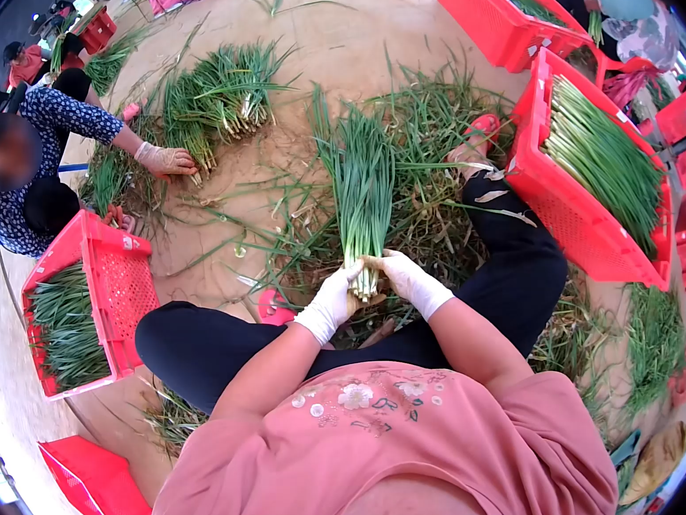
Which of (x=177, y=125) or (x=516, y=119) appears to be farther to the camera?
(x=177, y=125)

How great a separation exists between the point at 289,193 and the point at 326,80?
41.7cm

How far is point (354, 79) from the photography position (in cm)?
74.2

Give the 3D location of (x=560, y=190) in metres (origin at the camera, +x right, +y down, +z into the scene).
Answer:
(0.449, -0.135, 0.413)

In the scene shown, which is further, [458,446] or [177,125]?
[177,125]

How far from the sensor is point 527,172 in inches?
17.45

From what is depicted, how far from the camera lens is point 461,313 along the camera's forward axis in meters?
0.369

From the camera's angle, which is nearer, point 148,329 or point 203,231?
point 148,329

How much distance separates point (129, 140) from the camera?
1.810 ft

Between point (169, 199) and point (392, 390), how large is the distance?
33.32 inches

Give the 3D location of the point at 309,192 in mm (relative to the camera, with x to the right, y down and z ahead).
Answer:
(-90, -173, 711)

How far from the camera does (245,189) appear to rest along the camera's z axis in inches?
28.54

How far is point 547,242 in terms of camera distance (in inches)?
14.88

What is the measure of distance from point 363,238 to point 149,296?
64.6cm

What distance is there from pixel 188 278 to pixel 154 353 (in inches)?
14.97

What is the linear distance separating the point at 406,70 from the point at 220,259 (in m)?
0.839

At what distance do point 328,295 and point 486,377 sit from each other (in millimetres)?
273

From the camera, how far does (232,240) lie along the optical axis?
27.78 inches

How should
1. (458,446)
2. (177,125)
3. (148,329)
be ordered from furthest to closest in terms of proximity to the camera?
1. (177,125)
2. (148,329)
3. (458,446)

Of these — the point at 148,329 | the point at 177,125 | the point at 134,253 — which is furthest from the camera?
the point at 177,125

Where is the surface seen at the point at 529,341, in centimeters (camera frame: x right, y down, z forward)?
(33.7, 15.2, 38.9)

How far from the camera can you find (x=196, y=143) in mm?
718

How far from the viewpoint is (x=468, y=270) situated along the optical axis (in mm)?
630
